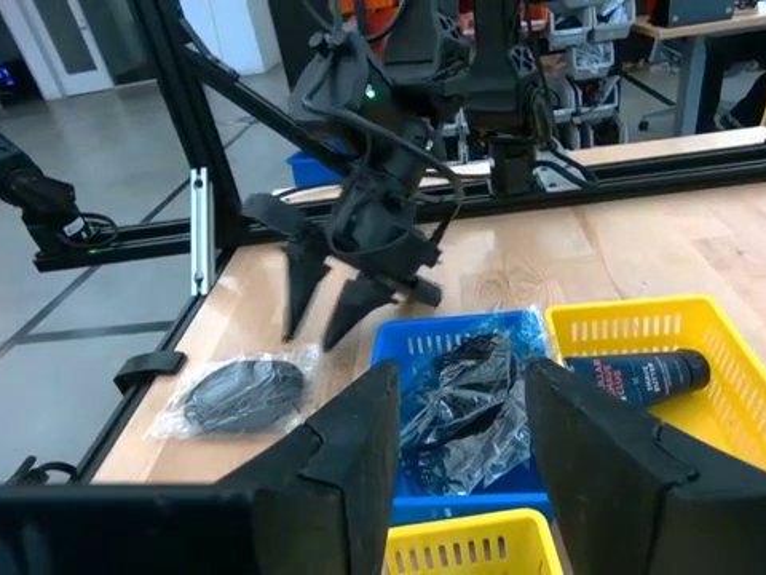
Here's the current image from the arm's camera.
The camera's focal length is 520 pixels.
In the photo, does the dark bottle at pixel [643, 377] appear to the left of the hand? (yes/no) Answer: no
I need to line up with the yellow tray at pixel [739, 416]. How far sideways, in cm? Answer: Roughly 18.5 centimetres to the right for the yellow tray at pixel [739, 416].
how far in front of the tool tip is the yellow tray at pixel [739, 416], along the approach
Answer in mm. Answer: Approx. 162 millimetres.
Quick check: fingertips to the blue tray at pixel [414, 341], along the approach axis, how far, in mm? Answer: Something like 245 millimetres.
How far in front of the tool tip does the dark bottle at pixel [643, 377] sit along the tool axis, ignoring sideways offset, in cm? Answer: Around 19.0 centimetres forward.
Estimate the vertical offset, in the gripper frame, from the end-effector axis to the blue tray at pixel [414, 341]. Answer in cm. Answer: In the gripper's frame, the vertical correction needed to align with the blue tray at pixel [414, 341] is 11.3 centimetres down.
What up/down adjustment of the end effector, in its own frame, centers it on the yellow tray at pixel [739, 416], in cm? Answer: For the arm to point straight at the yellow tray at pixel [739, 416], its up/down shift in the gripper's own frame is 12.2 centimetres down.
